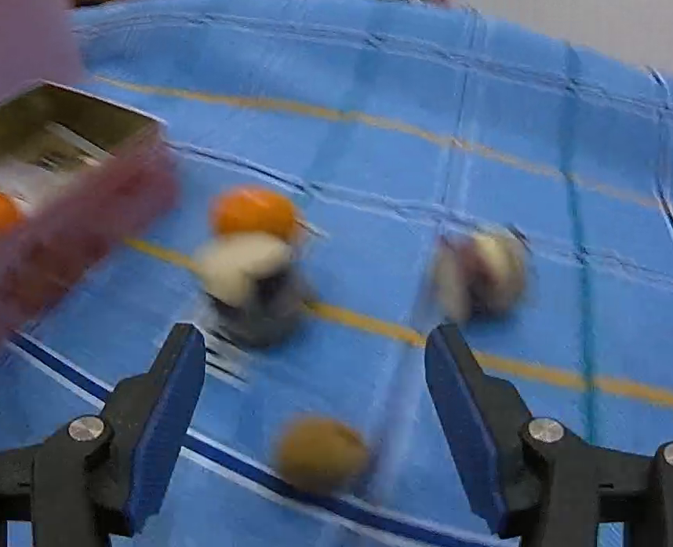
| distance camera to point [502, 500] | 0.066 m. |
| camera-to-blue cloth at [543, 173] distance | 0.287 m. |
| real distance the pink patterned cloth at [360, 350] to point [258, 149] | Not in frame. |
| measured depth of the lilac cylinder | Not in frame. |
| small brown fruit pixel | [322, 451] |
